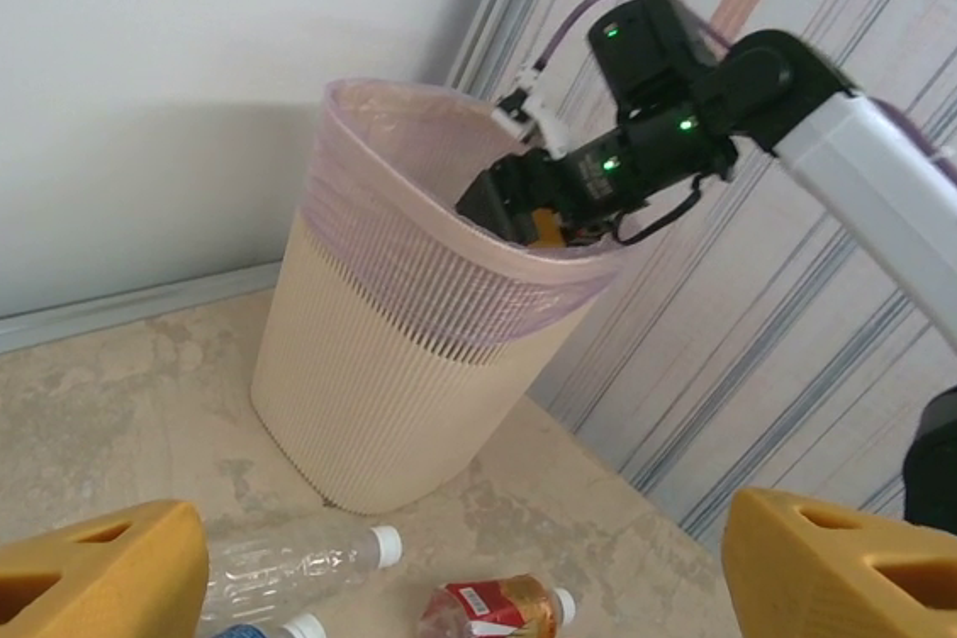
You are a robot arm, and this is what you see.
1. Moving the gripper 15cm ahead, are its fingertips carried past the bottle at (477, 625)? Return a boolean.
False
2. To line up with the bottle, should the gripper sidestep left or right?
right
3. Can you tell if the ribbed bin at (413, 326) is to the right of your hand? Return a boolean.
False
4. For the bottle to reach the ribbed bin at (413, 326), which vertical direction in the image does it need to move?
up
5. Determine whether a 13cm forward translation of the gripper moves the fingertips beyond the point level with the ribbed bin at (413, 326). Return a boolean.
False
